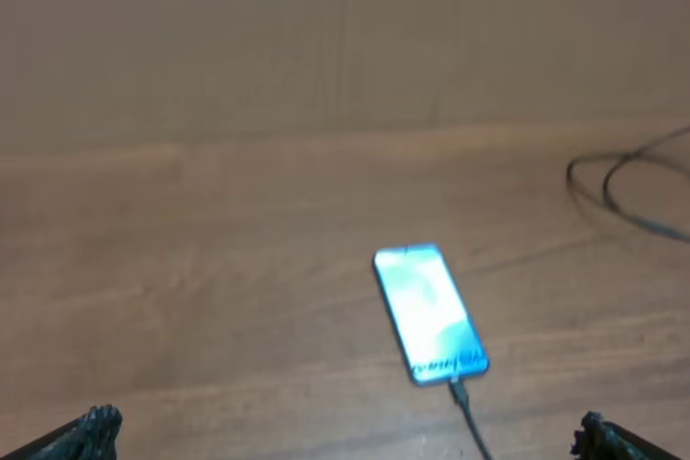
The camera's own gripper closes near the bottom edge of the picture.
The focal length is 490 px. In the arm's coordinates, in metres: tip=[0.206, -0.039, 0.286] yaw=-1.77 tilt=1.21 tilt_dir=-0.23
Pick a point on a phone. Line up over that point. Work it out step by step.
Phone: at (442, 345)
Going straight down, the gripper lands: below the image
Error right in the image ≈ 0.108 m
Error up in the image ≈ 0.217 m
Image right, in the arm's axes = (cos(yaw), sin(yaw)) = (cos(-1.77), sin(-1.77)) = (-0.198, -0.980)
Image up, in the arm's axes = (-sin(yaw), cos(yaw)) = (0.980, -0.198)
Move = error right * image right + error up * image up = 0.108 * (-0.198, -0.980) + 0.217 * (0.980, -0.198) = (0.191, -0.149) m
Target = tip + move = (0.206, -0.039) + (0.191, -0.149) = (0.397, -0.188) m
Distance to move = sqrt(0.191^2 + (-0.149)^2) = 0.242 m
Lined up already (within 0.02 m)? 0.242 >= 0.02, so no
